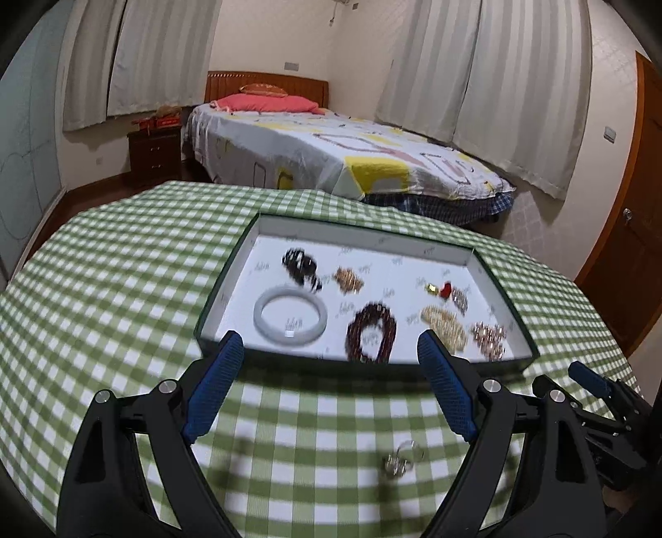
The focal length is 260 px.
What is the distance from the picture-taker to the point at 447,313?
0.811ft

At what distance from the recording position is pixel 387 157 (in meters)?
0.632

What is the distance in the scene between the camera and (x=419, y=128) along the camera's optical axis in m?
1.666

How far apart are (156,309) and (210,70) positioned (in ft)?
8.096

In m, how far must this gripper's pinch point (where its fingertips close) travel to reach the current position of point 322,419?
0.083

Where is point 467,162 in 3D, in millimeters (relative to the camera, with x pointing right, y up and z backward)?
(789, 610, -1239)

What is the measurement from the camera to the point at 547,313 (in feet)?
1.016

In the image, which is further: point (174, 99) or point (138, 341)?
point (174, 99)

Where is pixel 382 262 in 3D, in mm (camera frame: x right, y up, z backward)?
(69, 7, -337)

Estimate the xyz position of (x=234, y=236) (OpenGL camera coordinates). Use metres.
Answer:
(-0.132, 0.042, -0.331)

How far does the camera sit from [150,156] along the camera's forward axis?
1.466 m

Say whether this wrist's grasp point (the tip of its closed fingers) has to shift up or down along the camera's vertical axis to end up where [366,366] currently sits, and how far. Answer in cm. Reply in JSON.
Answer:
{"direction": "down", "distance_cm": 3.8}

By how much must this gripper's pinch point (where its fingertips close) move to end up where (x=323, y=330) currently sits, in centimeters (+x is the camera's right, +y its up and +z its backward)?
(-0.7, -2.2, -9.7)

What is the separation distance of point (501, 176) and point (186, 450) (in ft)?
6.126

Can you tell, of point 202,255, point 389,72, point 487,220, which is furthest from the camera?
point 389,72

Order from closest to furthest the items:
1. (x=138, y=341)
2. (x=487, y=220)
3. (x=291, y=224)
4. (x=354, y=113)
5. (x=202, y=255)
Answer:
(x=138, y=341) → (x=202, y=255) → (x=291, y=224) → (x=487, y=220) → (x=354, y=113)

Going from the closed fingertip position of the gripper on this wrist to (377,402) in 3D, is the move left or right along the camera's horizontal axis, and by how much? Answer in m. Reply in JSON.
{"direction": "right", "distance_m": 0.037}

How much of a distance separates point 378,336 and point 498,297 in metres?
0.183

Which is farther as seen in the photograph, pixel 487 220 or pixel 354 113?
pixel 354 113

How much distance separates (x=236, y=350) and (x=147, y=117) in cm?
235.5

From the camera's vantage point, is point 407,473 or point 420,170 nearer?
point 407,473

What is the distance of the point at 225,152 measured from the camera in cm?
106.5

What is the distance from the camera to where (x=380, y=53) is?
1746mm

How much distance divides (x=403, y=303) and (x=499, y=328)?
0.117 metres

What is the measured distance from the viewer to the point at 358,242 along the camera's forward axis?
349mm

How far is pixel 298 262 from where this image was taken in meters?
0.291

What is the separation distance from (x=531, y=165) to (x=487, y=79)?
65.3 centimetres
